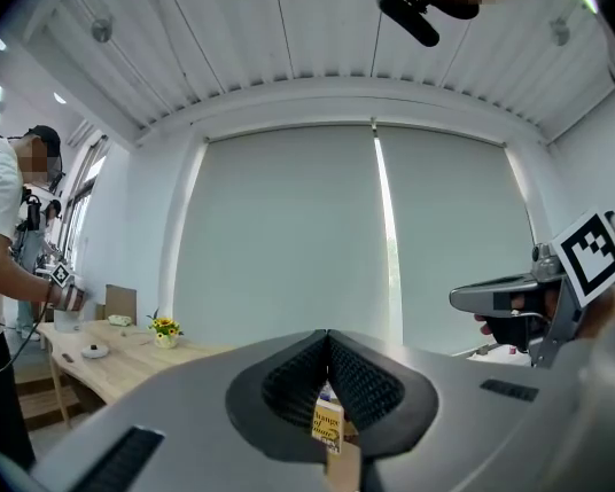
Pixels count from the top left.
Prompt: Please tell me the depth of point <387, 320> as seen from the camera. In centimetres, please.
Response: 109.1 centimetres.

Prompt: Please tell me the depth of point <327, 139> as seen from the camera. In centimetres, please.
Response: 141.8 centimetres.

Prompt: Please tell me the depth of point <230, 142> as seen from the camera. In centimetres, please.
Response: 156.4 centimetres.

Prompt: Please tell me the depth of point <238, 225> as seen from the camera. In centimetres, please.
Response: 134.9 centimetres.

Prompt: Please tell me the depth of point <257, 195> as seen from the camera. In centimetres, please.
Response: 138.2 centimetres.

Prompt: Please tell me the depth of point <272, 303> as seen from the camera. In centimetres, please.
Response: 119.8 centimetres.

